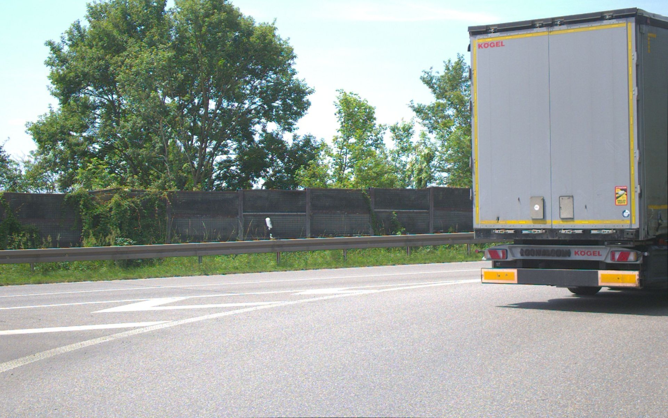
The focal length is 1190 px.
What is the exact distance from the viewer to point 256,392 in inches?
372

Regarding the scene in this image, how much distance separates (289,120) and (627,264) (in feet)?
90.2

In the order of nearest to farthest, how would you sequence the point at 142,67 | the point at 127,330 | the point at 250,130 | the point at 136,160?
the point at 127,330, the point at 142,67, the point at 136,160, the point at 250,130

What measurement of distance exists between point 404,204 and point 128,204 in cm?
828

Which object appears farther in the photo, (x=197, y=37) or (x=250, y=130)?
(x=250, y=130)

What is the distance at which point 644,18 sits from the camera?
15.1 m

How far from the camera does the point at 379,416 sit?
8.35 metres

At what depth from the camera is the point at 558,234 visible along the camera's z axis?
15.9 metres

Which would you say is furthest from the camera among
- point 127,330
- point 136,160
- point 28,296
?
point 136,160

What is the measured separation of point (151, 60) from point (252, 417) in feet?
97.5

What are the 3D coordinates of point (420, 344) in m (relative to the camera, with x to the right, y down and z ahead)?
(0.95, 1.48, 12.73)

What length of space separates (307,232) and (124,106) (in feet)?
48.3

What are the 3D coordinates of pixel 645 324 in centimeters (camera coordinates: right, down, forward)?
(389, 147, 1475)

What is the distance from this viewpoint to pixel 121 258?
27.5 metres

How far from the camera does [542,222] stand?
15.9 m

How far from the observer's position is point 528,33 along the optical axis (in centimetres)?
1601

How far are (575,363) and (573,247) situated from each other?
21.9ft

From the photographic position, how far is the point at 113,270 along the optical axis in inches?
1081

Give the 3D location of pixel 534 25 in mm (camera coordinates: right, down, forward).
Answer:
(2728, -2386, 16001)

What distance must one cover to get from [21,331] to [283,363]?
15.1 ft

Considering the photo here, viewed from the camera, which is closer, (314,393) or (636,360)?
(314,393)

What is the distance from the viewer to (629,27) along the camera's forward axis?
1515 centimetres

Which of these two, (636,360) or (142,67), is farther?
(142,67)
